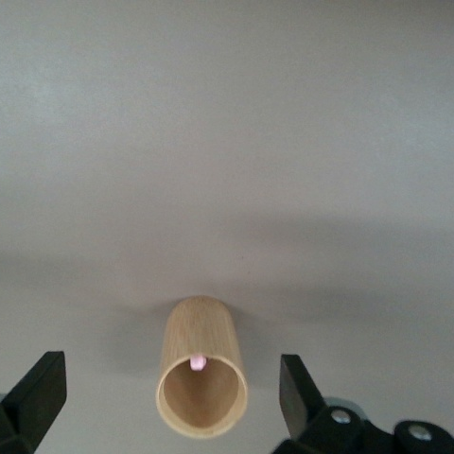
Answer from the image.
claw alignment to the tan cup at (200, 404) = 1 cm right / 13 cm down.
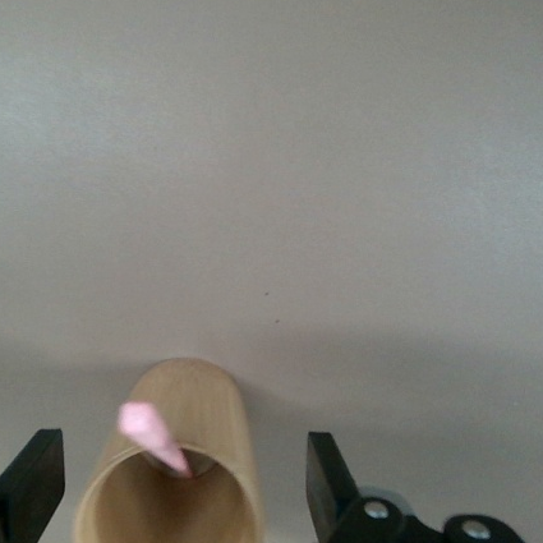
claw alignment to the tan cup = 3 cm left / 9 cm down.
